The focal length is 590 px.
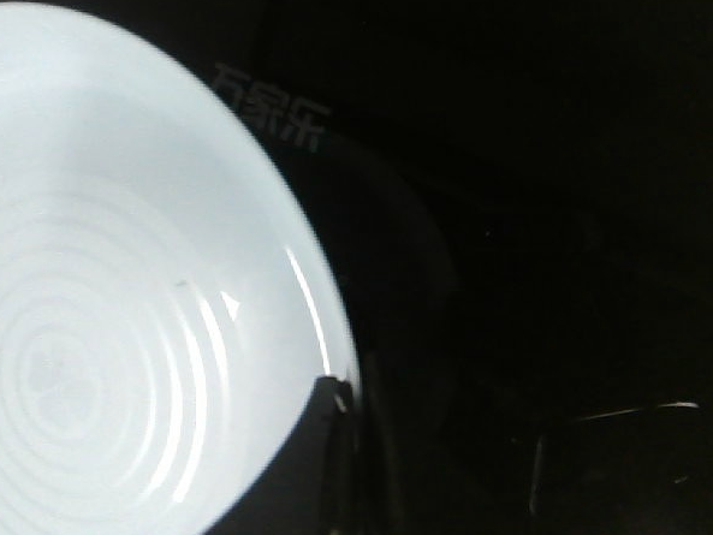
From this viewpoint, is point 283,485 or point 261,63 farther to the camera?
point 261,63

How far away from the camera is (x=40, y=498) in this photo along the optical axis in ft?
0.491

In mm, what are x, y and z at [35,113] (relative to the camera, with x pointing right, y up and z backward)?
(-78, 37, -142)

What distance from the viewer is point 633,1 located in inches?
6.42

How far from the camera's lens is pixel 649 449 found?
166mm

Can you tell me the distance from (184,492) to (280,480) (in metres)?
0.075

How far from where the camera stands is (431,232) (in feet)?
0.587

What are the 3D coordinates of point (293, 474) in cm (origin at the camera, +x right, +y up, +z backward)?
(-0.8, -2.8, -8.0)

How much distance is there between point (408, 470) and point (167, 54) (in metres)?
0.175

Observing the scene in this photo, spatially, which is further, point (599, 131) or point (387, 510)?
point (599, 131)

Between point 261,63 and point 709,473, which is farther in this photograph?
point 261,63

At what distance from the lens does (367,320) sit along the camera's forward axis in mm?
177

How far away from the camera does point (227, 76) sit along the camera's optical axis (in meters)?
0.195

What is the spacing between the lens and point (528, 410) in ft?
0.568

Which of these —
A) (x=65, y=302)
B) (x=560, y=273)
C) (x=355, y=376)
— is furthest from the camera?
(x=560, y=273)

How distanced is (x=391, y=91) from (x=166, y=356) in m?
0.101

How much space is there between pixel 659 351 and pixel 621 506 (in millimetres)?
45

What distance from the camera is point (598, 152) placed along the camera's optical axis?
6.56 inches

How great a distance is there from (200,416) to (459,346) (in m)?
0.075

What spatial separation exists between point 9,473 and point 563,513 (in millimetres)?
150

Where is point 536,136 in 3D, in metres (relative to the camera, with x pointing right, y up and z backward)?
(0.051, 0.037, -0.170)

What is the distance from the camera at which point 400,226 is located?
181 millimetres

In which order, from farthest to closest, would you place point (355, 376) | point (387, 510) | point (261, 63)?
point (261, 63) → point (355, 376) → point (387, 510)
